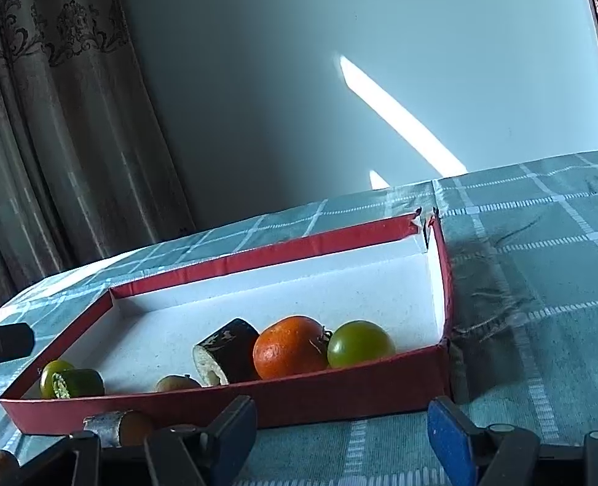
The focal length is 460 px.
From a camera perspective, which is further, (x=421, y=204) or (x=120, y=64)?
(x=120, y=64)

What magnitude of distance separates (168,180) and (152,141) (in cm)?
13.3

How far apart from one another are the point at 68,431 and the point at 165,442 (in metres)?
0.235

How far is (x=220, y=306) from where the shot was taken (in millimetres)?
389

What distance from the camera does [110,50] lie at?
1.254m

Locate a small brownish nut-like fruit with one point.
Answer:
[1,464]

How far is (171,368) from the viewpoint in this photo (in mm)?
313

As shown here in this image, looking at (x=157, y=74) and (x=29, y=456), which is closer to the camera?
(x=29, y=456)

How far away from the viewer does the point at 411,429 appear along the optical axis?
19.4cm

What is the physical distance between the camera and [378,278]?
13.59 inches

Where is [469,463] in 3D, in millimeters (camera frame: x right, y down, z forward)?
(37, 48, 87)

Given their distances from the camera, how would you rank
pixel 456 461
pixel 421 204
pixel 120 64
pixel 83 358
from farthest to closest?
pixel 120 64
pixel 421 204
pixel 83 358
pixel 456 461

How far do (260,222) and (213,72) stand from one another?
0.779 metres

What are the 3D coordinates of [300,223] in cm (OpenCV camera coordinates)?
(0.1, -2.4, 57.1)

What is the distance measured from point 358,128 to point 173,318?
83.4 centimetres

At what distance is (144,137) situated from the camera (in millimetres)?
1346

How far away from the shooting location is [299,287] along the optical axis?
1.221 feet

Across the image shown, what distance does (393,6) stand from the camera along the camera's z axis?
0.943 meters
